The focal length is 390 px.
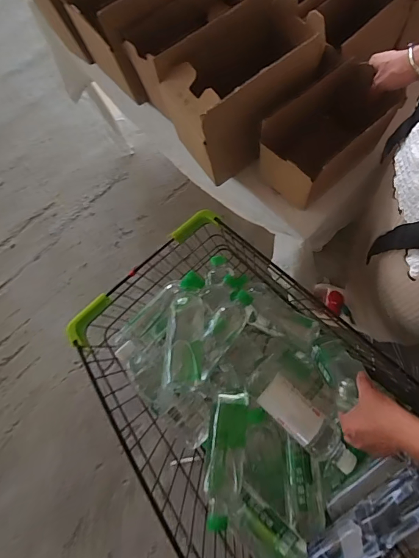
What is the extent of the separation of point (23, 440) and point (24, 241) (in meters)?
0.657

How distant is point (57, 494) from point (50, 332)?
1.575ft

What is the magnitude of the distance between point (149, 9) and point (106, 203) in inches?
40.77

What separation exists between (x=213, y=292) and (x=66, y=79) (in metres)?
0.787

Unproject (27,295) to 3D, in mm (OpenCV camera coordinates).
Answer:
(-607, 24, 1554)

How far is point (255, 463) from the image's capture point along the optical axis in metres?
0.814

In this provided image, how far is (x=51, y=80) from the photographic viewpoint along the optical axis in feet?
5.615

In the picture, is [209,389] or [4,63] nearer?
[209,389]

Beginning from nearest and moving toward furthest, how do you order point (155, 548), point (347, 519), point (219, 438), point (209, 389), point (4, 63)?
point (347, 519) → point (219, 438) → point (209, 389) → point (155, 548) → point (4, 63)

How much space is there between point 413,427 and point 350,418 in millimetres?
113

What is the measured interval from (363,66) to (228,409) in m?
0.640

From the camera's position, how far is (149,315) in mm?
858

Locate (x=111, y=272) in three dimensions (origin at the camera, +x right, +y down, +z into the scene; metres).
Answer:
(-0.325, -0.048, 1.505)

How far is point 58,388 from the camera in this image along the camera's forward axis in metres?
1.513

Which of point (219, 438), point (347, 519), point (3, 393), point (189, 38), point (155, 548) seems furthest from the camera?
point (3, 393)

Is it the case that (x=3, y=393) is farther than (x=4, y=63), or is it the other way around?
(x=4, y=63)

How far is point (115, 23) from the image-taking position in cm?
58.2

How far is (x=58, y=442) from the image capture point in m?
1.491

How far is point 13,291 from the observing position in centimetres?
157.0

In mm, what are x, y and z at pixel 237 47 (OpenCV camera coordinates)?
(44, -367, 561)

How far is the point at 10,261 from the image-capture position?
1.596 meters

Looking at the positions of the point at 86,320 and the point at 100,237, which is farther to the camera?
the point at 100,237

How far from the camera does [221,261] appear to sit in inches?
36.20
